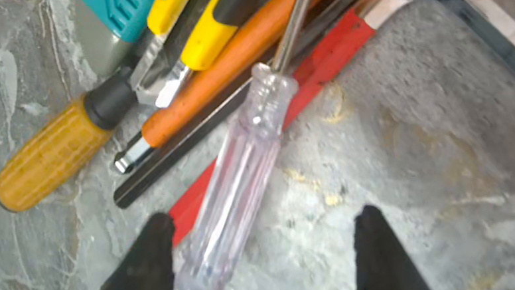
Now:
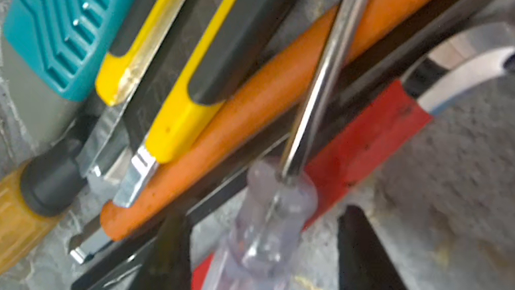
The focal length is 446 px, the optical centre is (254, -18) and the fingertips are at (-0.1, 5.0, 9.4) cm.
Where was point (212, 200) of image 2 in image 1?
[224, 109]
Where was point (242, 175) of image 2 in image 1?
[246, 86]
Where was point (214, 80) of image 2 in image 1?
[231, 7]
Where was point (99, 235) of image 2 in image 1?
[141, 144]
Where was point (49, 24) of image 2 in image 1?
out of view
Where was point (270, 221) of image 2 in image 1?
[268, 97]
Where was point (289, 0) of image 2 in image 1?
out of view
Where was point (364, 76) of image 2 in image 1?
[330, 6]
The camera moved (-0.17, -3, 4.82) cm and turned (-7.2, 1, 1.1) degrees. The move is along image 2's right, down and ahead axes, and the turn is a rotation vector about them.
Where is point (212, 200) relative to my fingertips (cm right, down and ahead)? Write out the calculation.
In image 1: (224, 109)
Lens distortion: small
With the camera's turn undone = (224, 109) rotated by (7.2, -1, -1.1) degrees = (219, 51)
Shift in y = 51 − 200 = -149 px
Pixels from centre = 51 − (-18) = 69 px
Depth = (focal length × move down − pixels from centre × move ahead) ÷ shift = (446 × (-3) − 69 × 4.82) ÷ (-149) = (-1338 − 332.58) ÷ (-149) = -1670.58 ÷ (-149) = 11.2 cm
Right of the camera ≈ -1.0 cm
Down from the camera ≈ 5.1 cm
Offset = (right, down, depth) − fingertips = (-1.0, 5.1, 11.2) − (-0.1, 5.0, 9.4) = (-0.9, 0.1, 1.8) cm
Between the fingers? no
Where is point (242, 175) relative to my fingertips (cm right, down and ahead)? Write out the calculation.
In image 1: (246, 86)
Lens distortion: small
With the camera's turn undone = (246, 86) rotated by (7.2, -1, -1.1) degrees = (240, 29)
Shift in y = 29 − 175 = -146 px
Pixels from centre = 29 − (-18) = 47 px
Depth = (focal length × move down − pixels from centre × move ahead) ÷ shift = (446 × (-3) − 47 × 4.82) ÷ (-146) = (-1338 − 226.54) ÷ (-146) = -1564.54 ÷ (-146) = 10.7 cm
Right of the camera ≈ -0.3 cm
Down from the camera ≈ 4.4 cm
Offset = (right, down, depth) − fingertips = (-0.3, 4.4, 10.7) − (-0.1, 5.0, 9.4) = (-0.2, -0.6, 1.3) cm
Between the fingers? no
